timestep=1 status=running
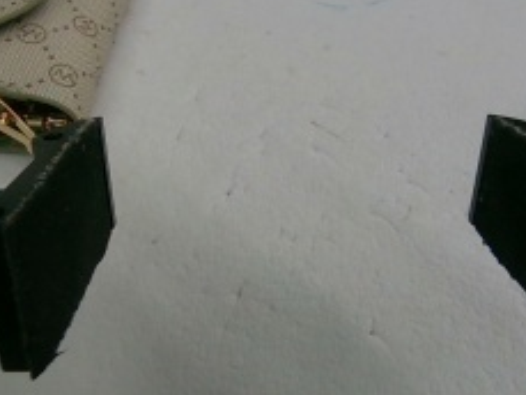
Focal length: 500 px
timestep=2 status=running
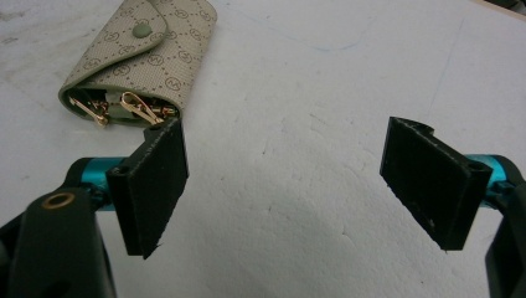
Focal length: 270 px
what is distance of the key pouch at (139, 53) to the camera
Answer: 14.5 cm.
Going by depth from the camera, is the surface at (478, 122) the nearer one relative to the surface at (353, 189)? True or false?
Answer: False.
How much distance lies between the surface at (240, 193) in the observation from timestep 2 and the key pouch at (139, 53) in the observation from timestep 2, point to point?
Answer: 9.3 cm.
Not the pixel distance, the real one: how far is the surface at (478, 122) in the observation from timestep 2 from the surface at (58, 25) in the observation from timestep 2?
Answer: 30.5 cm.
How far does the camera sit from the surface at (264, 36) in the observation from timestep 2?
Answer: 21.4 cm.
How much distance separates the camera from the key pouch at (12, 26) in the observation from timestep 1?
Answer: 15.1 cm.
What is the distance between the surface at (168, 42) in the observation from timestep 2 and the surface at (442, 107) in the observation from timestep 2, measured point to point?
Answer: 19.0 cm.
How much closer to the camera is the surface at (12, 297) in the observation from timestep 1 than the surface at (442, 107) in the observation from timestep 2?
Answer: 12.0 cm.
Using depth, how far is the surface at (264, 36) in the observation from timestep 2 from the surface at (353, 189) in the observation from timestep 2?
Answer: 13.8 cm.
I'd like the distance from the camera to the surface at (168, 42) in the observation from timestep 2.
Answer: 15.8 cm.
